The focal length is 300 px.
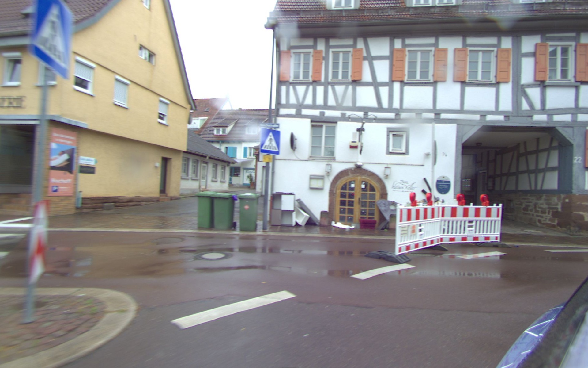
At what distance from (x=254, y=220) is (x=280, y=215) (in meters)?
1.40

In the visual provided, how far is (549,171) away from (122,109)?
17589mm

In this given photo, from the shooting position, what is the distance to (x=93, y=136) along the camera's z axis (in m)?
12.6

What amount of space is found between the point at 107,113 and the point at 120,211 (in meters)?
4.03

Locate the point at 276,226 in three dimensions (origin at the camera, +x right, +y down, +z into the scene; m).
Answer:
(-0.45, 1.44, 9.82)

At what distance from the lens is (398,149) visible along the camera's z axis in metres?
10.9

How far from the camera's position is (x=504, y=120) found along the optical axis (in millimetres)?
10437

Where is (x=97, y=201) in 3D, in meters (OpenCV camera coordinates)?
(-8.18, 0.87, 12.93)

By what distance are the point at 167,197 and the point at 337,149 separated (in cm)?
1113

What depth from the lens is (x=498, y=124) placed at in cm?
1068

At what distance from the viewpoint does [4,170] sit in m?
11.3

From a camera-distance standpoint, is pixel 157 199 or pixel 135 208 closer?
pixel 135 208

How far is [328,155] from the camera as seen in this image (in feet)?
37.0

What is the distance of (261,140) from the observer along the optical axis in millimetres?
9006

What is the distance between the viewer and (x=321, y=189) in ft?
36.6

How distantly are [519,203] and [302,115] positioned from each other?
10.1 meters

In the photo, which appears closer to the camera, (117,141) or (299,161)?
(299,161)

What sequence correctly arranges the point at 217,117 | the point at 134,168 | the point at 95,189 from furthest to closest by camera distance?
the point at 217,117 → the point at 134,168 → the point at 95,189

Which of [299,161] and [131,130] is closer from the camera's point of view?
[299,161]

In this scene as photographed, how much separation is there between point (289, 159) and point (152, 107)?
8837 mm

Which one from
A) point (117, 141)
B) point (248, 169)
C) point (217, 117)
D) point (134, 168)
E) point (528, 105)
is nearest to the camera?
point (528, 105)

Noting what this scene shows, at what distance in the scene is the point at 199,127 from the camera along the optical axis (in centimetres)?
4371

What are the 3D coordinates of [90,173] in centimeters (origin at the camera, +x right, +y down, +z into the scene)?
(-827, -30, 1259)
